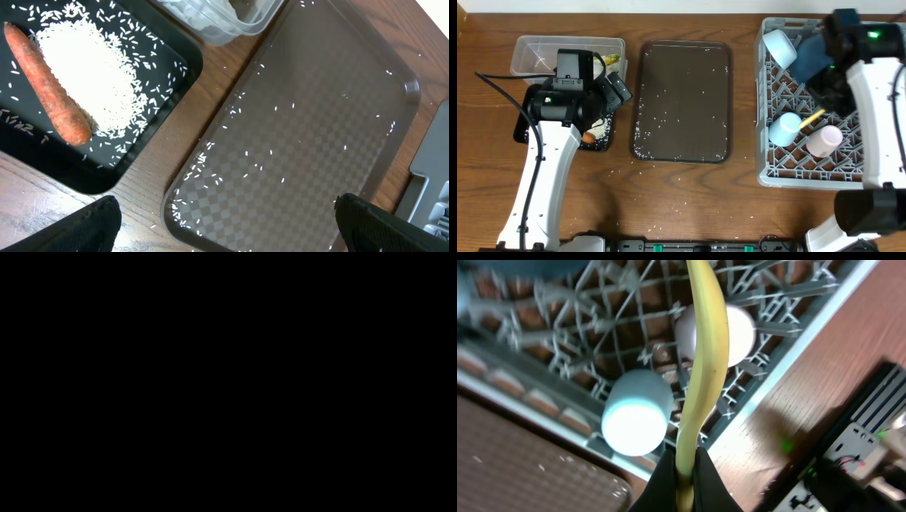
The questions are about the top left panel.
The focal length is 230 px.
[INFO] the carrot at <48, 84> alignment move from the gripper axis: 6.7 inches left, 0.5 inches up.
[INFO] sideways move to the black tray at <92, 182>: 5.6 inches left.
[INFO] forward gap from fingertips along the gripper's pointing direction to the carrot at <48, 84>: 5.6 inches.
